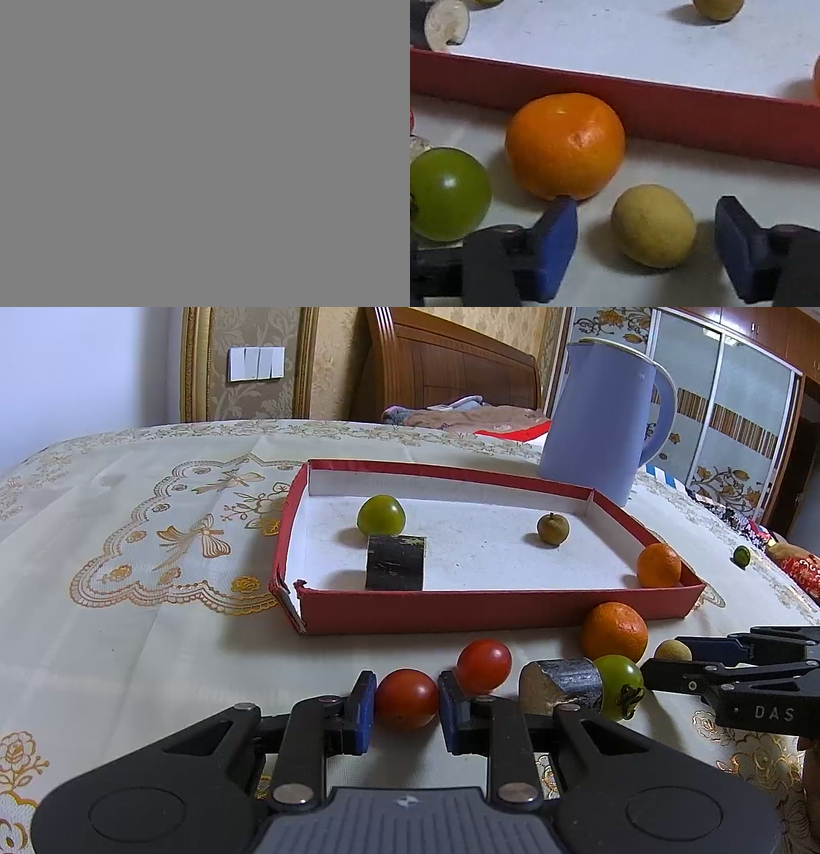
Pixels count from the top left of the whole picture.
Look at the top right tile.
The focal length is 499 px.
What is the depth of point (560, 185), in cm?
17.2
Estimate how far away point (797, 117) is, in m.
0.17
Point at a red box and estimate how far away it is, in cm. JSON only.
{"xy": [767, 130], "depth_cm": 18.2}
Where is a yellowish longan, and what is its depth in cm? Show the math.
Position in the image: (653, 225)
Opposite edges: (611, 212), (694, 240)
Span in pixels = sqrt((694 - 611)^2 + (240 - 212)^2) = 88 px
Actual span: about 2.7 cm
Distance = focal length * actual span / span in pixels = 499 * 2.7 / 88 = 15.3 cm
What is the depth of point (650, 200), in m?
0.15
